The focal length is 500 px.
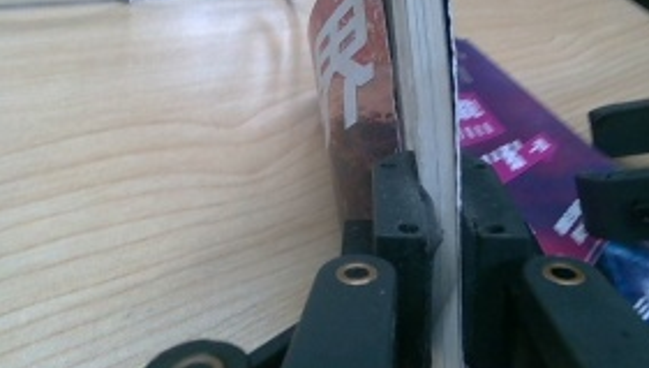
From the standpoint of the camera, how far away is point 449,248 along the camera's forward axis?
0.266 ft

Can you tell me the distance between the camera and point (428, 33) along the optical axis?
0.083 metres

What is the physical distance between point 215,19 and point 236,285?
0.144m

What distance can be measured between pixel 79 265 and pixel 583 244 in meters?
0.166

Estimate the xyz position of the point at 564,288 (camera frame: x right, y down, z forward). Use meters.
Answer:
(0.032, 0.014, 0.065)

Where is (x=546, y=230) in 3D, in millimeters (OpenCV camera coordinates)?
(82, 17, 177)

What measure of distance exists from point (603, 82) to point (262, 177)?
213 mm

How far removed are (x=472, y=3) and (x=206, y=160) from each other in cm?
21.3

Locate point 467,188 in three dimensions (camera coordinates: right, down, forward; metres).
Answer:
(0.026, 0.001, 0.089)

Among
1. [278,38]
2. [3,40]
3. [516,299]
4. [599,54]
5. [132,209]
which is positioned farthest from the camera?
[599,54]

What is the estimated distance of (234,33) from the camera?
0.780 feet

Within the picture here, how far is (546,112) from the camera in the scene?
230 millimetres

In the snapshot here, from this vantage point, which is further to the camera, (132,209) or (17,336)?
(132,209)

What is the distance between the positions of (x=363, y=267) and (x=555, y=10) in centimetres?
32.6

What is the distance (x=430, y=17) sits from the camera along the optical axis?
82 mm

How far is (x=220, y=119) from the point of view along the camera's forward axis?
19.8 cm

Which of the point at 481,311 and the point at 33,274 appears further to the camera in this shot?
the point at 33,274

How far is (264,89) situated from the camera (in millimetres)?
215

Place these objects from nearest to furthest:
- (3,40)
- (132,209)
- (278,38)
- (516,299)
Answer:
(516,299) < (132,209) < (3,40) < (278,38)

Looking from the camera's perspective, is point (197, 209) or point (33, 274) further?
point (197, 209)

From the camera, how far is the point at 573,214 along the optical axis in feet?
0.609

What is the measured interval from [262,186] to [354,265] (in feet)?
0.364

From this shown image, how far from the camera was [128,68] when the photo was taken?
20.9cm
